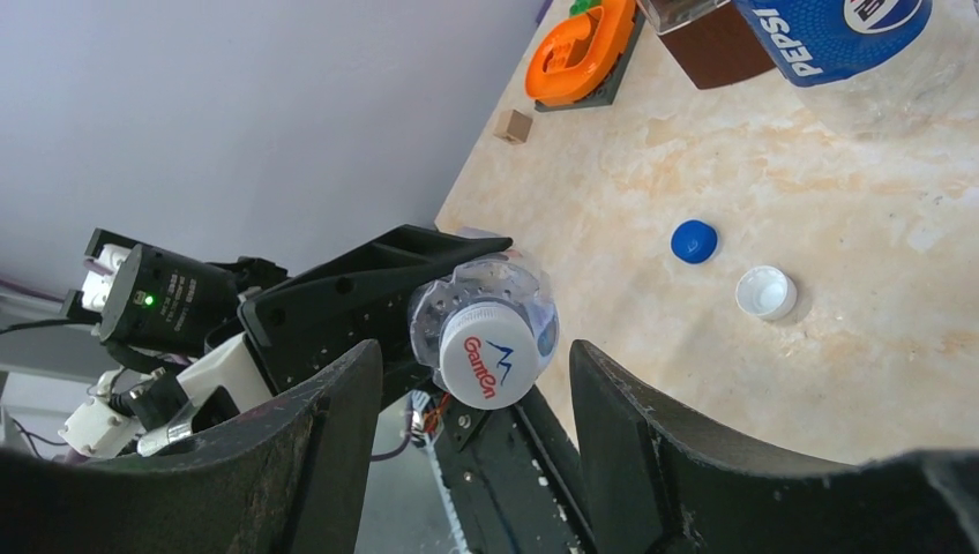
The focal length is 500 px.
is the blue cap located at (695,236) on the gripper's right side yes
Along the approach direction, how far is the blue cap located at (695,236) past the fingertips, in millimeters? 168 millimeters along the approach axis.
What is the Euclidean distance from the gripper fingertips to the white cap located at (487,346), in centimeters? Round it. My estimate: 1 centimeter.
